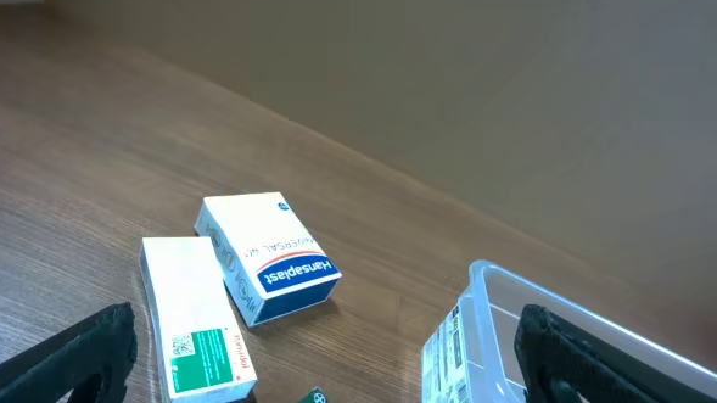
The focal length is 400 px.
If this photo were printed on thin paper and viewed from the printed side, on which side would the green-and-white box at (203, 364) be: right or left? Left.
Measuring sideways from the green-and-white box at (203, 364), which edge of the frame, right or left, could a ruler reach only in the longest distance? Right.
